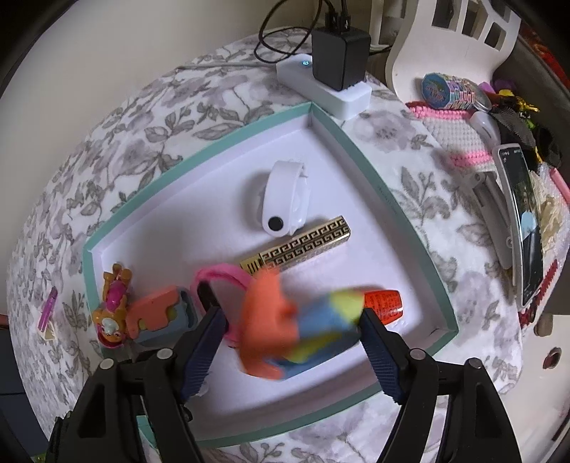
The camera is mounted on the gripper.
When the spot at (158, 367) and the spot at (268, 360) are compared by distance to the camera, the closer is the spot at (158, 367).
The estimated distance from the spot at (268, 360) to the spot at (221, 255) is 10 centimetres.
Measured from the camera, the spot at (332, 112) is 20 centimetres away.
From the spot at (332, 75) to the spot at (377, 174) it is 11 centimetres.
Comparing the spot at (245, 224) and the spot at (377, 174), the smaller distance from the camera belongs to the spot at (377, 174).
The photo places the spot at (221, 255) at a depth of 18 centimetres.
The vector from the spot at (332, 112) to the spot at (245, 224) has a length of 15 centimetres.
